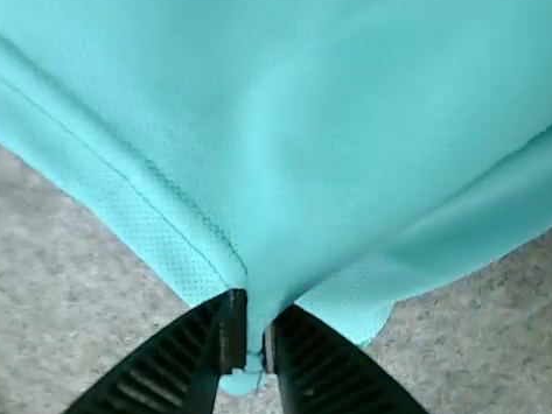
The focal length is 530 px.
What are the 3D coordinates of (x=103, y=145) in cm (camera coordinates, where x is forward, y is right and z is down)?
(14.0, -4.6, -1.6)

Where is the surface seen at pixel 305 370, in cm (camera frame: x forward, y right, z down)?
(10.3, 0.6, 3.2)

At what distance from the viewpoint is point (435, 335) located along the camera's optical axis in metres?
0.189

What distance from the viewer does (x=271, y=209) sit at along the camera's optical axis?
147 mm

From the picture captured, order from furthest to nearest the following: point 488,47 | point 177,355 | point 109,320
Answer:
point 109,320, point 488,47, point 177,355

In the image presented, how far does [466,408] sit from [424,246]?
9.2 centimetres

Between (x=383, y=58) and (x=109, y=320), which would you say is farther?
(x=109, y=320)

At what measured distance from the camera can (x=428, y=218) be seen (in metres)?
0.151

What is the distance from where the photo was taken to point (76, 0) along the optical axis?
0.415ft

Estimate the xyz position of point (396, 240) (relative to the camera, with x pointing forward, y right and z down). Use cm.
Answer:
(15.4, 3.5, 1.0)

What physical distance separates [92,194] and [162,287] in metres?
0.042

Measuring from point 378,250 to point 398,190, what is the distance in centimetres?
1.9

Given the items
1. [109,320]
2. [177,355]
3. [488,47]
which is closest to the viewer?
[177,355]

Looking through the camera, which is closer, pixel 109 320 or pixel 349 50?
pixel 349 50

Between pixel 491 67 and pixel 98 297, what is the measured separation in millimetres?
134

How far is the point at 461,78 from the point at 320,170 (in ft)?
0.138

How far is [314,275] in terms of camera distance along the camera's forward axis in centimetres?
15.1

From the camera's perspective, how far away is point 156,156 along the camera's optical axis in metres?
0.142

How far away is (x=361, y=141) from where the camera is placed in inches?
5.54

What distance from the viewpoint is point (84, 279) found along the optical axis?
16.7 cm

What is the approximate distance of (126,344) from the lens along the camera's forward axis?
0.597 feet

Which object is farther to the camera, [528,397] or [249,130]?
[528,397]

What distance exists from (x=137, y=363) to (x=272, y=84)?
0.075 metres
